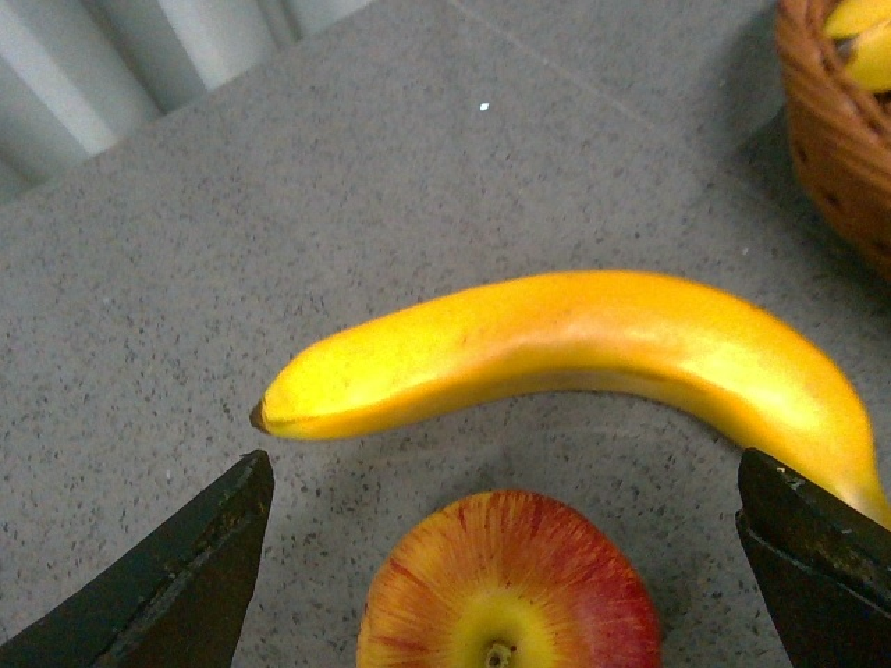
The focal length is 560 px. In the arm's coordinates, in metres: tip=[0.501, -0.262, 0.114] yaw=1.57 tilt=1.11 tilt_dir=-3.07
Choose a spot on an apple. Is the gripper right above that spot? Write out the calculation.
Apple: pixel (508, 586)
Going straight down, the gripper lands at: (500, 496)
Gap right in the image ≈ 0.001 m
Gap up in the image ≈ -0.018 m
Image right, in the arm's axes = (cos(yaw), sin(yaw)) = (cos(1.57), sin(1.57)) = (0.001, 1.000)
Image up, in the arm's axes = (-sin(yaw), cos(yaw)) = (-1.000, 0.001)
Move = gap right × image right + gap up × image up = 0.001 × (0.001, 1.000) + (-0.018) × (-1.000, 0.001) = (0.018, 0.001) m
New position = tip + move = (0.501, -0.262) + (0.018, 0.001) = (0.519, -0.261) m
Length of the move = √(0.018² + 0.001²) = 0.018 m
Lined up (within 0.02 m)? 0.018 < 0.02, so yes
